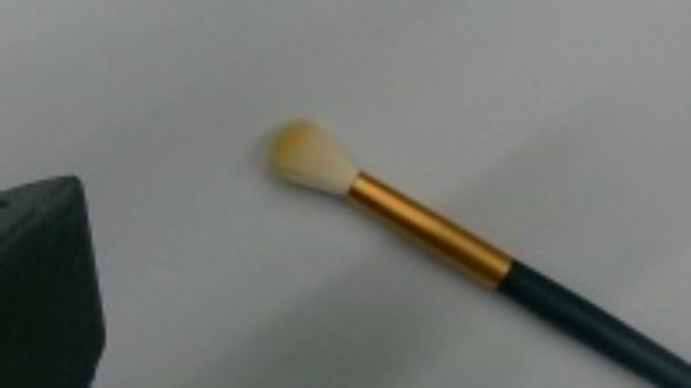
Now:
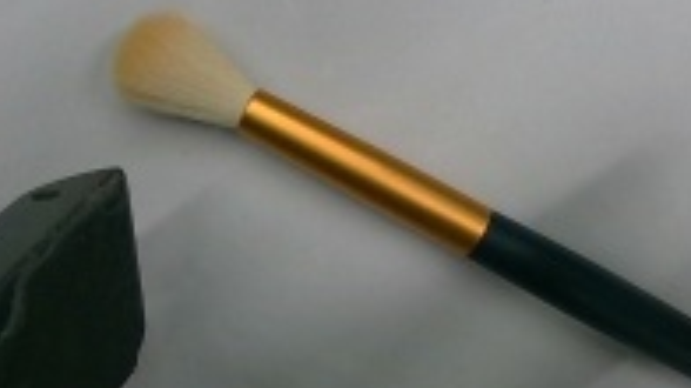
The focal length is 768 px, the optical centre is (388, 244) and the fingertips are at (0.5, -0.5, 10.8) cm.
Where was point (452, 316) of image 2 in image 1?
[471, 338]
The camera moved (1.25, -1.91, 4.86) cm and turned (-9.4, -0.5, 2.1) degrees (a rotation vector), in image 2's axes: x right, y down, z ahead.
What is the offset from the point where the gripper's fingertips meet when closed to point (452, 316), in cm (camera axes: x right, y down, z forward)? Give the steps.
Match in image 1: (471, 338)
Lens distortion: small
With the camera's turn undone = (471, 338) rotated by (9.4, 0.5, -2.1) degrees = (478, 208)
Parallax in y = 208 − 316 = -108 px
Pixels from centre = 208 − 244 = -36 px
Depth = (focal length × move down − pixels from centre × move ahead) ÷ parallax = (768 × (-1.91) − (-36) × 4.86) ÷ (-108) = (-1466.88 − (-174.96)) ÷ (-108) = -1291.92 ÷ (-108) = 12.0 cm
Right of the camera = (x − centre x) × depth ÷ focal length = (452 − 388) × 12.0 ÷ 768 = 1.0 cm
Down from the camera = (y − centre y) × depth ÷ focal length = (316 − 244) × 12.0 ÷ 768 = 1.1 cm
From the fingertips = (right, down, depth) − fingertips = (1.0, 1.1, 12.0) − (0.5, -0.5, 10.8) = (0.5, 1.6, 1.2) cm
Would the fingertips close on that exact spot? no
